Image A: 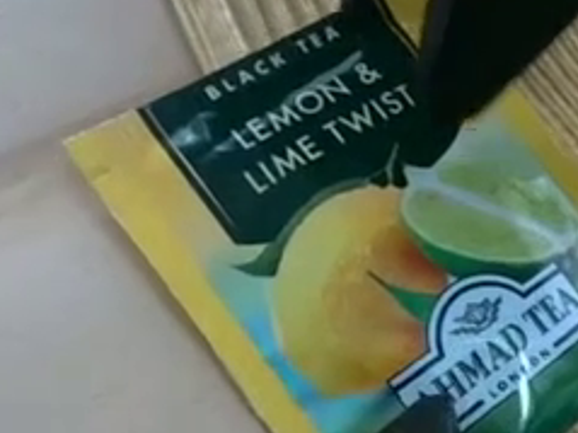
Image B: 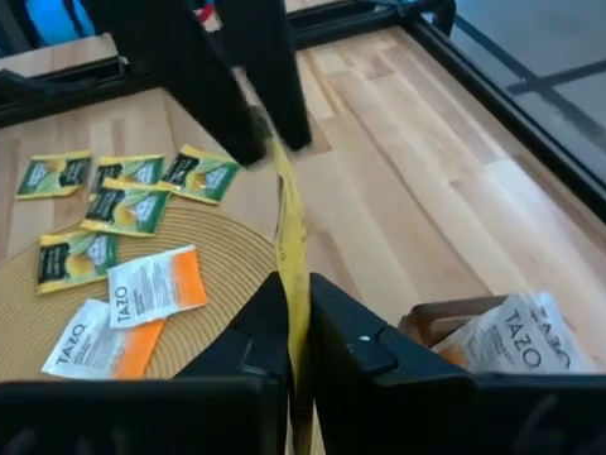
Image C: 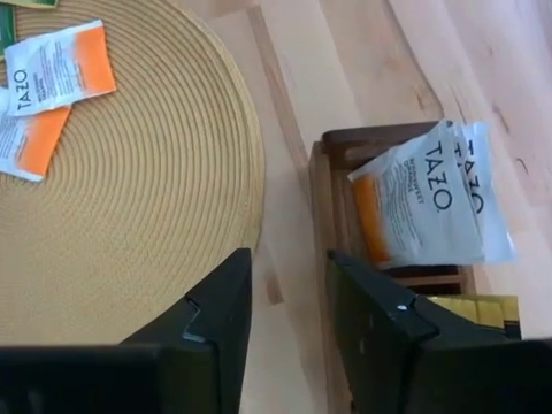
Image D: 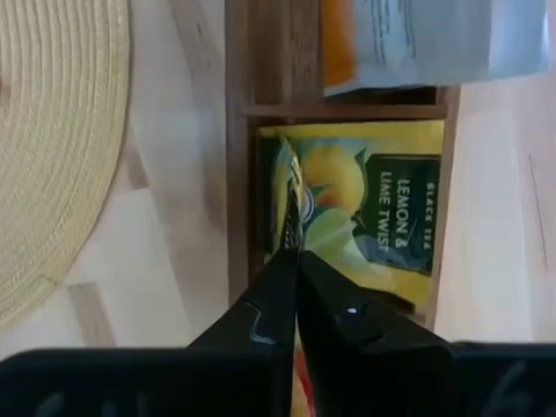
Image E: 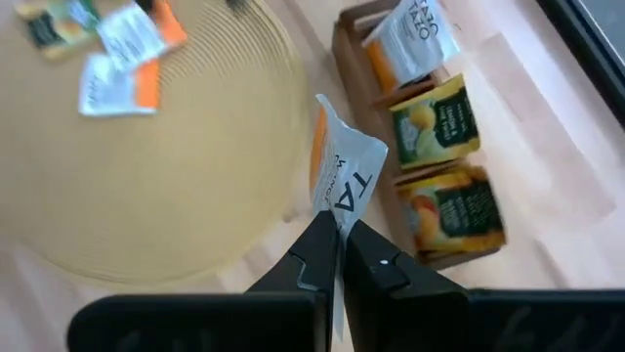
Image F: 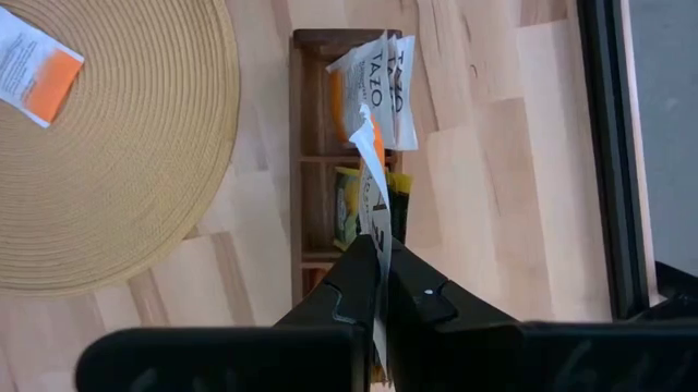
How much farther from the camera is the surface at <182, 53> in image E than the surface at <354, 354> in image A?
245mm
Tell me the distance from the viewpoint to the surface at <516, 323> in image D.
195mm
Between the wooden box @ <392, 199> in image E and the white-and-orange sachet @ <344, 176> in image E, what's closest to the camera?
the white-and-orange sachet
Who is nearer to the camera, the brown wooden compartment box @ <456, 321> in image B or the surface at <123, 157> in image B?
the brown wooden compartment box @ <456, 321> in image B
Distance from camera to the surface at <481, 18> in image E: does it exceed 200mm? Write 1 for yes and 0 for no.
1
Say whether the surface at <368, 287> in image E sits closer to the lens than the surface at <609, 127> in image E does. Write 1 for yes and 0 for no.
1
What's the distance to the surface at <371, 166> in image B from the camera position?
435mm
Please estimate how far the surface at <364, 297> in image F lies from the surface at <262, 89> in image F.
252mm
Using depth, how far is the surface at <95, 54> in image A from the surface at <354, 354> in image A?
57mm
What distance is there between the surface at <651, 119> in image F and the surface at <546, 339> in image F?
1107mm
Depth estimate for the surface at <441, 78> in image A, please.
110mm
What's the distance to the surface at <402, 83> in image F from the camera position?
207mm
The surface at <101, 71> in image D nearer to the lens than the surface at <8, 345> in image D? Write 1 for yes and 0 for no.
1
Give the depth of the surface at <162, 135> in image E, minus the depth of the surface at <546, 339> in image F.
302mm
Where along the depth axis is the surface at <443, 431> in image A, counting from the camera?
93mm
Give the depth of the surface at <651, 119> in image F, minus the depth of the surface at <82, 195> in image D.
662mm
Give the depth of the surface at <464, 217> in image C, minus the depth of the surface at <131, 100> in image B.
-342mm
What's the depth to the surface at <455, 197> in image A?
109mm
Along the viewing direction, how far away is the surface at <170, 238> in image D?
193mm
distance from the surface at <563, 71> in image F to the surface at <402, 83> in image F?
171mm
